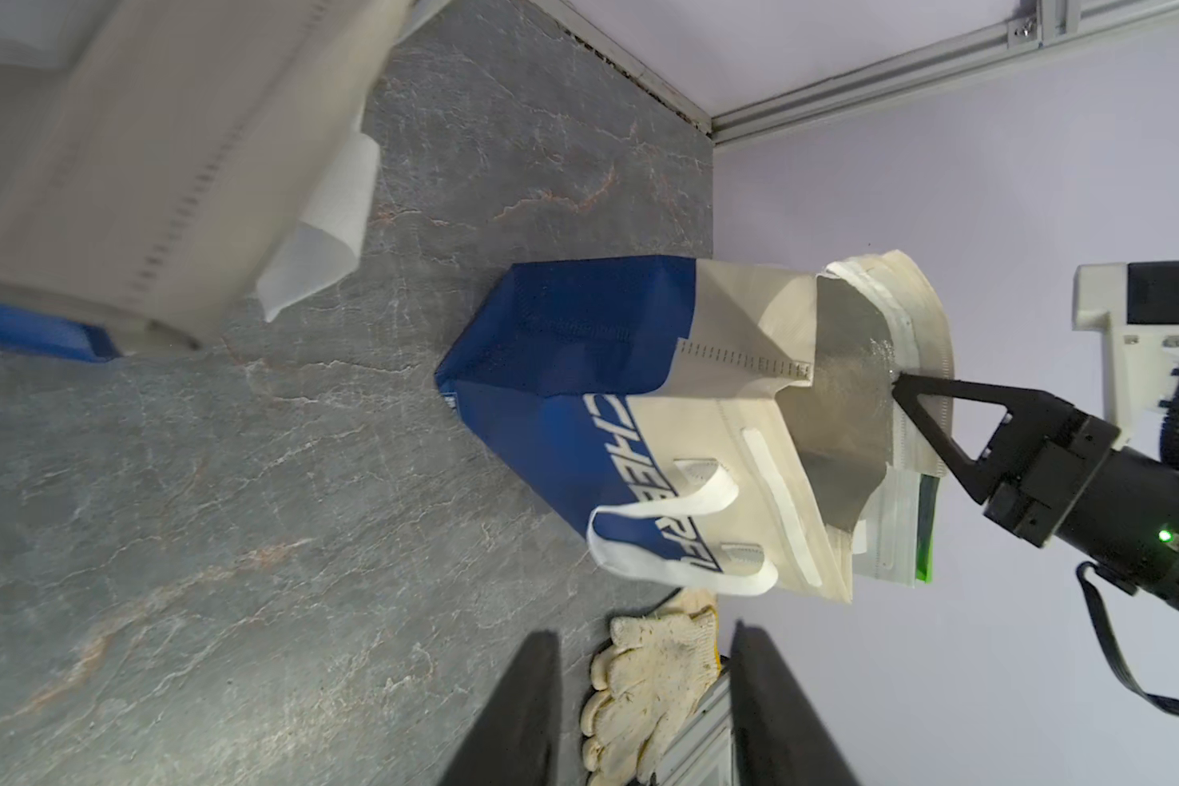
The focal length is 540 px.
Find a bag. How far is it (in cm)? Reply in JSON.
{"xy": [674, 414], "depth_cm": 25.6}
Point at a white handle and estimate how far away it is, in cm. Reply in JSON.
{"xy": [621, 557], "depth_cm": 31.2}
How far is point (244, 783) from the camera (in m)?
0.300
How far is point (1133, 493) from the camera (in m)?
0.238
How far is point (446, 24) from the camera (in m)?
0.414
